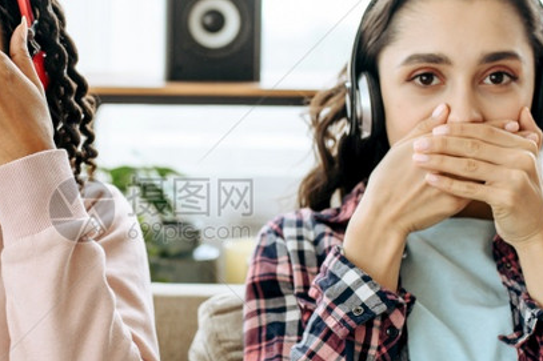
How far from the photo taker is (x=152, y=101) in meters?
1.97

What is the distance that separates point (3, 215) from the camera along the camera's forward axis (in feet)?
2.88

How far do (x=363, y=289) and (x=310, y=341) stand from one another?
8cm

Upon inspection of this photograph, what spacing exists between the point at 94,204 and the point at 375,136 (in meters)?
0.36

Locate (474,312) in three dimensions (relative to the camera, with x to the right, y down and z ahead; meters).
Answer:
(0.24, 0.16, 1.12)

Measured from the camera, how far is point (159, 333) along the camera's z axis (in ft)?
4.32

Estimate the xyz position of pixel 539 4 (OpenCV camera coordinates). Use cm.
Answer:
(32, -21, 115)

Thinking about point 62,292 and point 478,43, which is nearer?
point 62,292

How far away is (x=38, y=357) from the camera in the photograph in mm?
869

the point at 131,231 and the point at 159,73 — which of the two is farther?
the point at 159,73

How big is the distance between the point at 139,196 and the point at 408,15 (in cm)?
44

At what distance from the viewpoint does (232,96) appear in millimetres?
1984

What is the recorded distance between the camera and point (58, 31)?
1.11m

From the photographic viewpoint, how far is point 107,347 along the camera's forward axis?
878 millimetres

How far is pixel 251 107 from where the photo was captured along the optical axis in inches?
79.7

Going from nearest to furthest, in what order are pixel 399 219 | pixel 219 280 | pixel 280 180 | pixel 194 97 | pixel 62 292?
pixel 62 292
pixel 399 219
pixel 280 180
pixel 219 280
pixel 194 97

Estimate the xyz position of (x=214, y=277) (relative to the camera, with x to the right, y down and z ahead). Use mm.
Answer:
(-103, 175, 1635)

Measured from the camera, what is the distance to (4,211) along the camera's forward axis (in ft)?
2.88

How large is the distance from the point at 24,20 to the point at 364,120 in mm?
438

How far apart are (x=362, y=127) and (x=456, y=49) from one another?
15 cm

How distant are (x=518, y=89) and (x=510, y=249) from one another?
0.20m

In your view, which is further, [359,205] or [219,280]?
[219,280]

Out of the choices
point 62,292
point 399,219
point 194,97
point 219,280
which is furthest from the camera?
point 194,97
